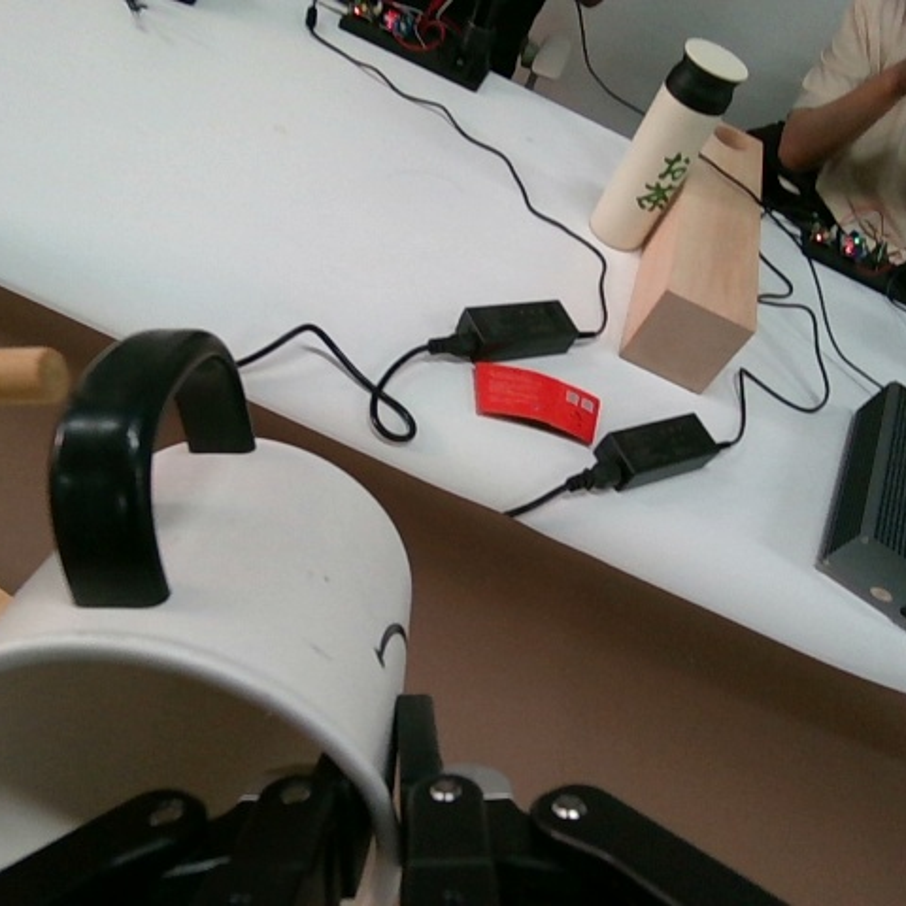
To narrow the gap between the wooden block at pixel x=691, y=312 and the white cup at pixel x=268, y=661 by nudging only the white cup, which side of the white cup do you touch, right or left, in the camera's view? Left
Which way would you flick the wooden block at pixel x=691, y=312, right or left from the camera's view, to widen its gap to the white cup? Right
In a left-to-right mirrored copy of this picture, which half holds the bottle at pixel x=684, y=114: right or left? Left
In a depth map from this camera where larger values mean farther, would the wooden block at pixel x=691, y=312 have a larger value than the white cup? Yes
